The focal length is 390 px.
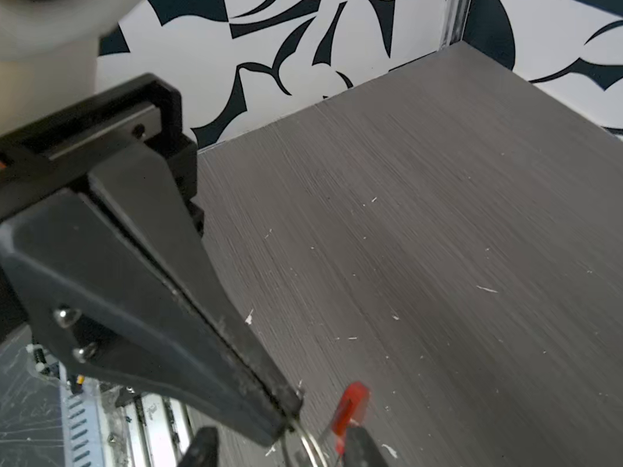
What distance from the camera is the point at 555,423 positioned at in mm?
406

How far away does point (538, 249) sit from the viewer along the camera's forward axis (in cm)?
52.1

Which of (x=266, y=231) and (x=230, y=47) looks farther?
(x=230, y=47)

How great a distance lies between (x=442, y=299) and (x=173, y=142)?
1.382 ft

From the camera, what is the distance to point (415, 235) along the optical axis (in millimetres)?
545

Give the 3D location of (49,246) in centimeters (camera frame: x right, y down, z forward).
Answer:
(-5.9, 0.3, 8.4)

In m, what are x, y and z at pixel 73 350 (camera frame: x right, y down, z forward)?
(-0.071, 0.032, 0.111)

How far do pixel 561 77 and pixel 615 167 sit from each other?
0.19 m

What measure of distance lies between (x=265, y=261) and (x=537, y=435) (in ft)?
1.14

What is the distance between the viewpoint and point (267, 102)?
2.507ft

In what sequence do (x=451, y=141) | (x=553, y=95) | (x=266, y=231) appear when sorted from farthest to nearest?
(x=553, y=95), (x=451, y=141), (x=266, y=231)

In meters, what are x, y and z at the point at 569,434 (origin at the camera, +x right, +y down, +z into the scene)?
(0.246, 0.181, 0.399)

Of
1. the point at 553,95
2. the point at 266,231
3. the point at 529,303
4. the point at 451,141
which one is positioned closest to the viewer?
the point at 529,303

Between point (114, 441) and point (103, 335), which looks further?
point (114, 441)

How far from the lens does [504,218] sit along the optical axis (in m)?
0.55

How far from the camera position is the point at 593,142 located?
62.9 cm

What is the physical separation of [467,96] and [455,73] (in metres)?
0.07

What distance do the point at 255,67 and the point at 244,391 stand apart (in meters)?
0.69

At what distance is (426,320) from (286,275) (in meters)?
0.18

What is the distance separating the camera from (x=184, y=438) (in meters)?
0.41

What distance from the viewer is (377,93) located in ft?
2.43

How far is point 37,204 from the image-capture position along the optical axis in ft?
0.28

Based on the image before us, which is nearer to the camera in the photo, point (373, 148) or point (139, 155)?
point (139, 155)
